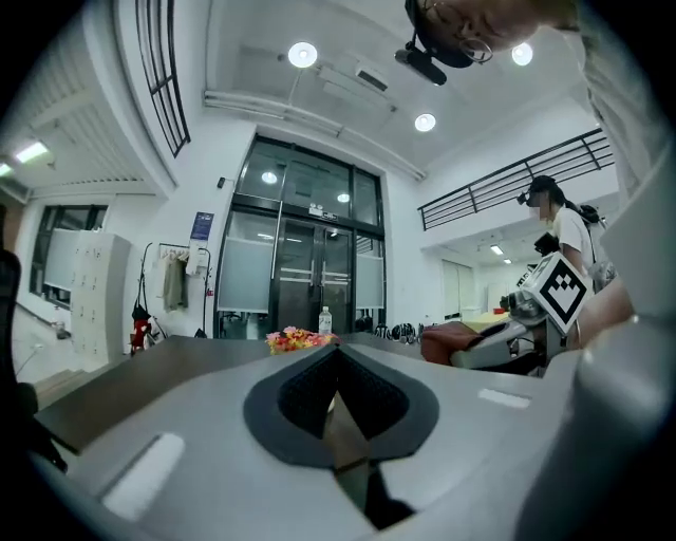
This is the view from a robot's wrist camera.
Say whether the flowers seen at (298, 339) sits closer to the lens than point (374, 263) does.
Yes.

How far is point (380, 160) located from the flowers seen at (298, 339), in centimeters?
Estimated: 495.2 cm.

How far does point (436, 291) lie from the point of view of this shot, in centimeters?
It's roughly 421.9 cm from the lens.

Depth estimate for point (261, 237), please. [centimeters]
Close to 269.2 cm.

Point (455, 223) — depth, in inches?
132.5 in from the camera.

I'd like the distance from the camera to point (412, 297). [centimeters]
368.2 cm from the camera.

